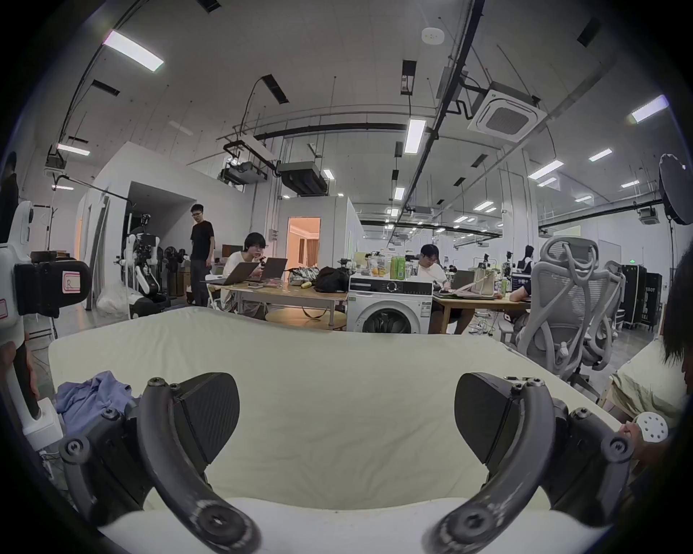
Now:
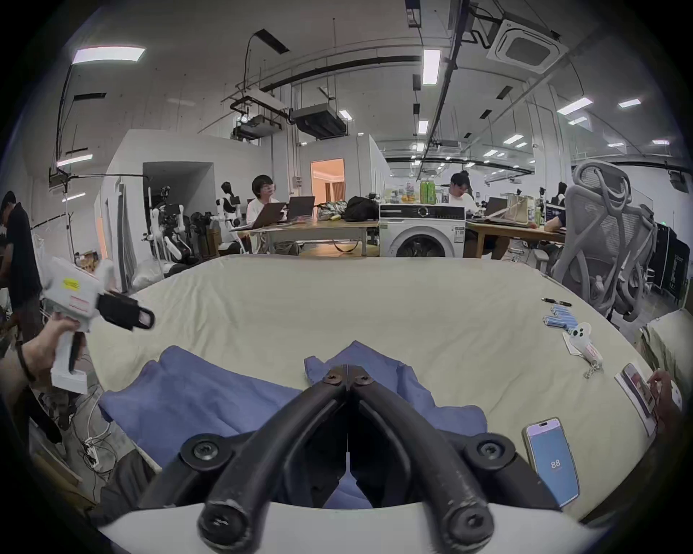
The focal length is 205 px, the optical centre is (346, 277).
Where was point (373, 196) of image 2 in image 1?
[344, 262]
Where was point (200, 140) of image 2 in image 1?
[189, 173]
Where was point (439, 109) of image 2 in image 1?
[416, 177]
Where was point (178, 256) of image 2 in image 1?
[145, 290]
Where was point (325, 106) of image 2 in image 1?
[311, 165]
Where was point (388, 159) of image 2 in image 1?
[362, 221]
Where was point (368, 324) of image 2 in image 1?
[331, 413]
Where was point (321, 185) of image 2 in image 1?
[296, 241]
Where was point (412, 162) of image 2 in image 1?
[385, 225]
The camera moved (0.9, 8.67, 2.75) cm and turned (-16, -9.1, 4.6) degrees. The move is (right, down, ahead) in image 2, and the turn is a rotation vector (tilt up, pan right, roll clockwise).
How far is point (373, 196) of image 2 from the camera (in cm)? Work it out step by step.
Same point in image 1: (344, 262)
Lens distortion: small
Without the rotation = (344, 262) rotated by (16, 9.1, -4.6) degrees = (374, 200)
Parallax in y = 200 - 196 = 4 px, too small to triangulate
Depth by eye: about 255.0 cm
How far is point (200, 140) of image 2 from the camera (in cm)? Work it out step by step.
Same point in image 1: (189, 173)
Lens distortion: too large to triangulate
Depth by eye: about 337.3 cm
